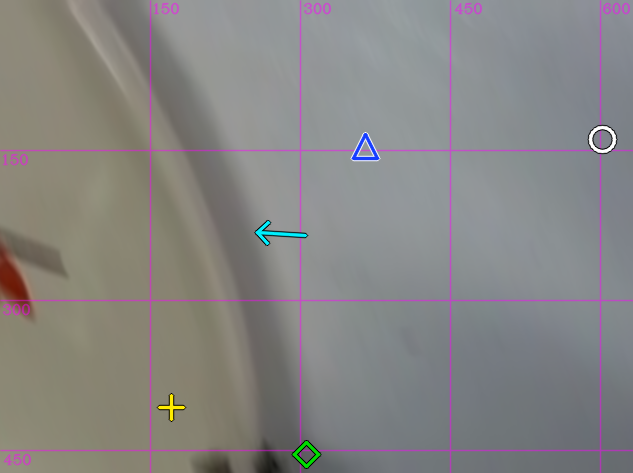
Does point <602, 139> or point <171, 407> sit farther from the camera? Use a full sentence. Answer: When point <602, 139> and point <171, 407> are compared by camera distance, the farther is point <171, 407>.
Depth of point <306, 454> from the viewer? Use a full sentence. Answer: Point <306, 454> appears at a camera distance of 5.5 inches.
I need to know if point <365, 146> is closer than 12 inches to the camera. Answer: yes
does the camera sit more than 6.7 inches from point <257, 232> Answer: no
